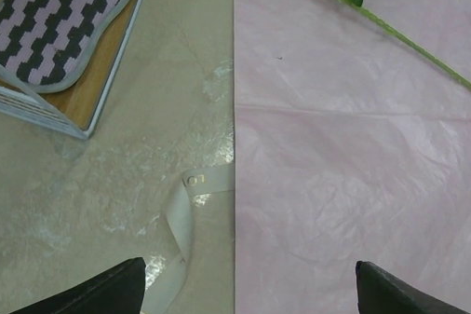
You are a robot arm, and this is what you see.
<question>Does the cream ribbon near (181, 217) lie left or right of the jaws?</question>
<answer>left</answer>
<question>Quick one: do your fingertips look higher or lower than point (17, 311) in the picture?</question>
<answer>higher</answer>
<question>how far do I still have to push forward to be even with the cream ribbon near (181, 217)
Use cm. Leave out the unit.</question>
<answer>13</answer>
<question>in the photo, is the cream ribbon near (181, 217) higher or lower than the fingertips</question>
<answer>higher</answer>
